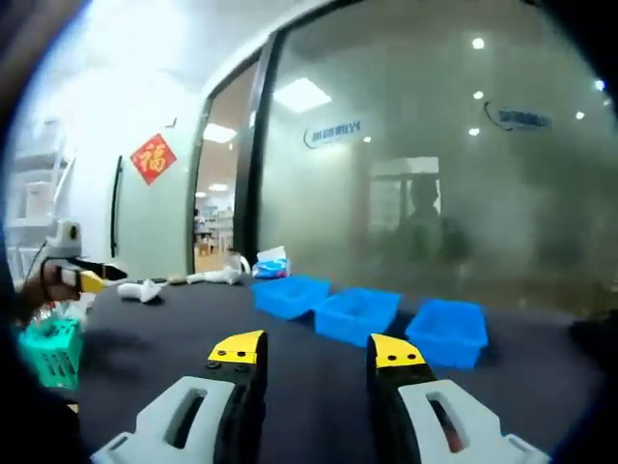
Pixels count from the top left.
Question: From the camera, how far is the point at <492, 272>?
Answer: approximately 36.9 centimeters

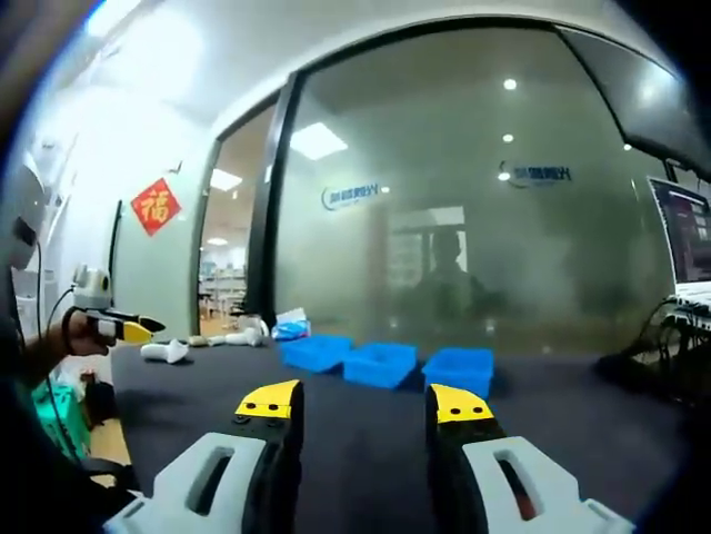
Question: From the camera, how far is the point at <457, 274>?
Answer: approximately 62.5 centimeters

